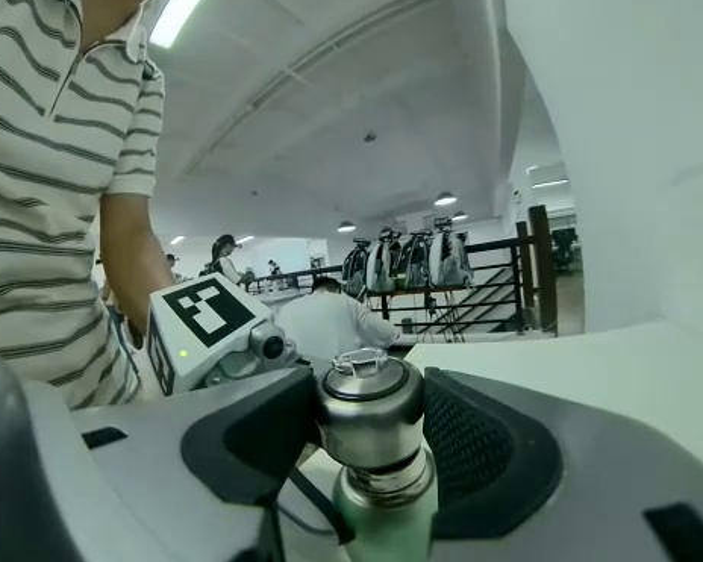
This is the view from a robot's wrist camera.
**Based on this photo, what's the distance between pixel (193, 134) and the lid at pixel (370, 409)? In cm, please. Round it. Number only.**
425

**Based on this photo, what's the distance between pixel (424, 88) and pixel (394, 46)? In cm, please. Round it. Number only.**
80

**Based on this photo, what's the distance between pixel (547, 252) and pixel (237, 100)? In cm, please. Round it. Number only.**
394

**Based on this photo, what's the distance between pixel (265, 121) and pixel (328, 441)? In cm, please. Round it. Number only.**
387

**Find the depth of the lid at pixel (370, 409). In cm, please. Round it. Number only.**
8

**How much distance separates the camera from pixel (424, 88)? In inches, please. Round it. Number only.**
95

